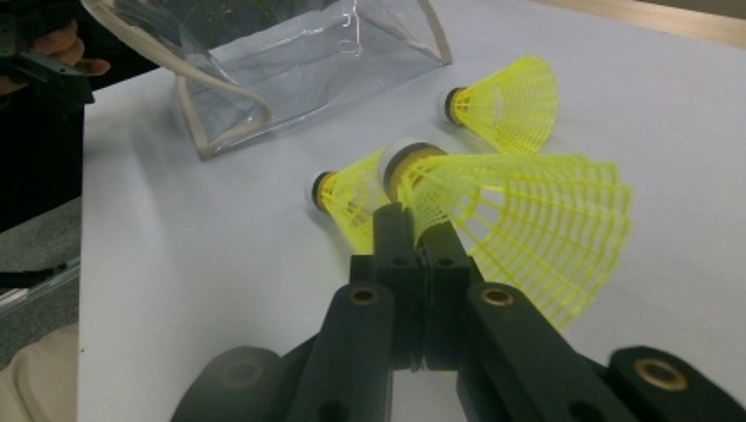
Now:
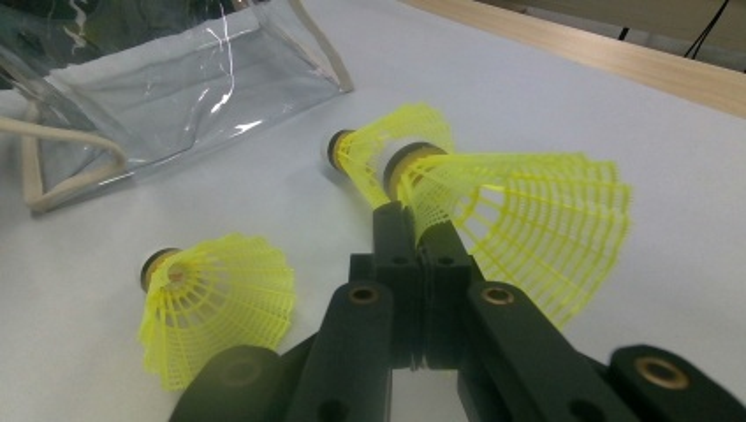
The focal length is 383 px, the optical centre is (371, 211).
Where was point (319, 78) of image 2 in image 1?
[419, 54]
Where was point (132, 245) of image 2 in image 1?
[286, 178]
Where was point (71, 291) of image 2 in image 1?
[246, 208]
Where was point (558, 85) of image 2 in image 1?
[648, 52]
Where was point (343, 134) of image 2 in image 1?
[457, 92]
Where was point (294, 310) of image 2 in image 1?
hidden
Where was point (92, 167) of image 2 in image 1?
[245, 122]
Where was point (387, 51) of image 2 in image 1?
[479, 30]
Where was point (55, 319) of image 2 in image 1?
[239, 226]
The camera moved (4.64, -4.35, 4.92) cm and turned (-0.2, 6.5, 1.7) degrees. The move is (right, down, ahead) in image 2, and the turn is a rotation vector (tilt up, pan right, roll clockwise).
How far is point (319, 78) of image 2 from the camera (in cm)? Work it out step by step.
Same point in image 1: (419, 54)
Lens distortion: small
Corrected for the turn = (419, 54) rotated by (0.2, -6.5, -1.7) degrees = (371, 53)
Parallax in x = 371 - 319 = 52 px
Pixels from centre = 371 - 371 = 0 px
Depth = (focal length * move right - pixels from centre * move ahead) / parallax = (383 * 4.64 - 0 * 4.92) / 52 = (1777.12 - 0) / 52 = 1777.12 / 52 = 34.2 cm
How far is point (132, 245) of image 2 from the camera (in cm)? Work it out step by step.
Same point in image 1: (286, 178)
Lens distortion: small
Corrected for the turn = (286, 178) rotated by (0.2, -6.5, -1.7) degrees = (238, 179)
Parallax in x = 238 - 132 = 106 px
Pixels from centre = 238 - 371 = -133 px
Depth = (focal length * move right - pixels from centre * move ahead) / parallax = (383 * 4.64 - (-133) * 4.92) / 106 = (1777.12 - (-654.36)) / 106 = 2431.48 / 106 = 22.9 cm
